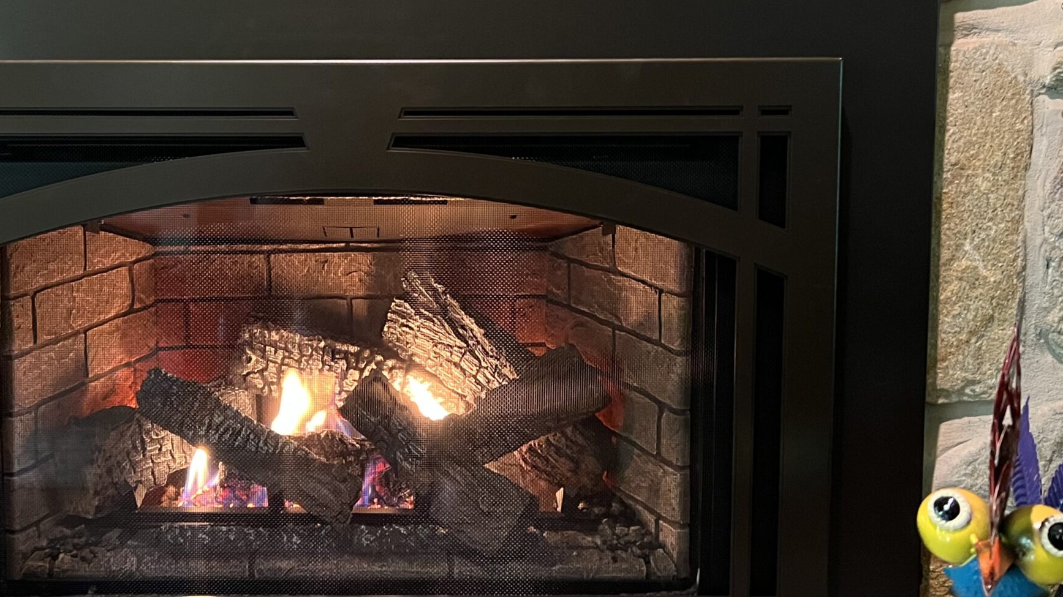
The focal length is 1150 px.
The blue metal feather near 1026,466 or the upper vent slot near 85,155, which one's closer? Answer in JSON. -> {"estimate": "blue metal feather"}
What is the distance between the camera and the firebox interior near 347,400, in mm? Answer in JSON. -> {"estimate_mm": 1080}
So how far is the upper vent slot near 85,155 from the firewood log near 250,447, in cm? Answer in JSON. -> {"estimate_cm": 30.8}
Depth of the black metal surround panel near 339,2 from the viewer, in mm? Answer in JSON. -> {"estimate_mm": 1010}
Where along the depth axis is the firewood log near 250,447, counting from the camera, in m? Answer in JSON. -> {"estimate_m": 1.066}
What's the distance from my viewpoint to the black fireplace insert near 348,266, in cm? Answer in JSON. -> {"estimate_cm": 105.6}
